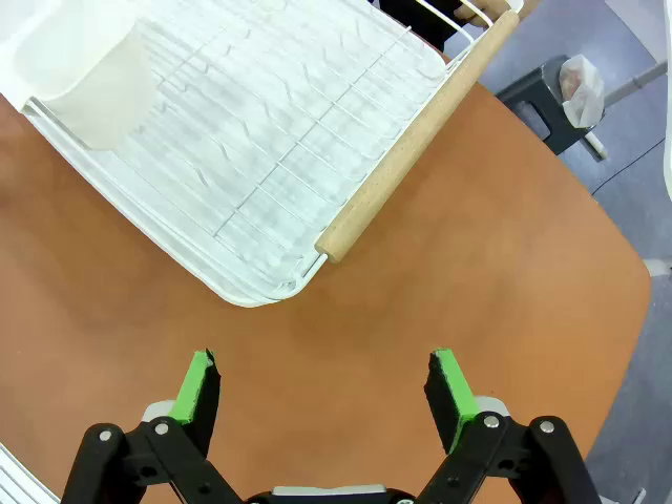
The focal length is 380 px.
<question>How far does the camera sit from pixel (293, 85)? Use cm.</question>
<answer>31.8 centimeters</answer>
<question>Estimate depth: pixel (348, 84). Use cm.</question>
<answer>32.6 centimeters</answer>
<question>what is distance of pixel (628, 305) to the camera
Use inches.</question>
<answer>14.8 inches</answer>
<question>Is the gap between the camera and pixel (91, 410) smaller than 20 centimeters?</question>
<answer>No</answer>
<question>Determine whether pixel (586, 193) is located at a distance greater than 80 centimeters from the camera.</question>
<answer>No</answer>
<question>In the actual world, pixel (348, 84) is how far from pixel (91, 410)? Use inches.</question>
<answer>14.5 inches</answer>
